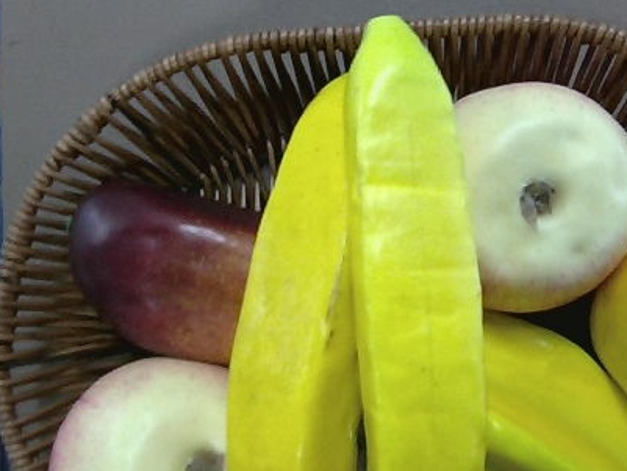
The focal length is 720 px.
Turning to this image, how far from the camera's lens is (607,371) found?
0.786 feet

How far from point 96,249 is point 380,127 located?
12.3 cm

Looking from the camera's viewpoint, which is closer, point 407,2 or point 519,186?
point 519,186

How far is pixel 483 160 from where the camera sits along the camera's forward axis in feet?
0.724

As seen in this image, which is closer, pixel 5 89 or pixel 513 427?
pixel 513 427

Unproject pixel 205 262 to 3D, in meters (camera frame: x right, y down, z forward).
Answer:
(-0.037, 0.009, 0.256)

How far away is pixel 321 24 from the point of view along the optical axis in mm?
309

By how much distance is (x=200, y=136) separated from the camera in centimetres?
29.9

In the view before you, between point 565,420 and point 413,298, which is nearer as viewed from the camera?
point 413,298

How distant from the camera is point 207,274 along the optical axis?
25.6 cm

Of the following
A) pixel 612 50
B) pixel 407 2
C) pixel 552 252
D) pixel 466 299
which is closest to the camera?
pixel 466 299

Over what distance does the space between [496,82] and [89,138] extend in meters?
0.156

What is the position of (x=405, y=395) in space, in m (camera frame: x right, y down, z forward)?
(0.024, 0.042, 0.190)

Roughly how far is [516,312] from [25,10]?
253 millimetres

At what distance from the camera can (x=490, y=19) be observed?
25.0 cm

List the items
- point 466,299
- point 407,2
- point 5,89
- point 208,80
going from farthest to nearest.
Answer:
point 5,89 → point 407,2 → point 208,80 → point 466,299

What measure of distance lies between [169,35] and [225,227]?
110 mm

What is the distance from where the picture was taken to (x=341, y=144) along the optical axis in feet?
0.762

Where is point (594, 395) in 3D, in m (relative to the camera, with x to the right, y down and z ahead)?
(0.093, 0.053, 0.234)

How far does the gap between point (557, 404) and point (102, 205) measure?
0.174m

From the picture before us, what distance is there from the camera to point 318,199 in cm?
22.9

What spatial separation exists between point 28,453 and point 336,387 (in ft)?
0.475

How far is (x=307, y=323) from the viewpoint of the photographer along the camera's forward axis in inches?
8.44
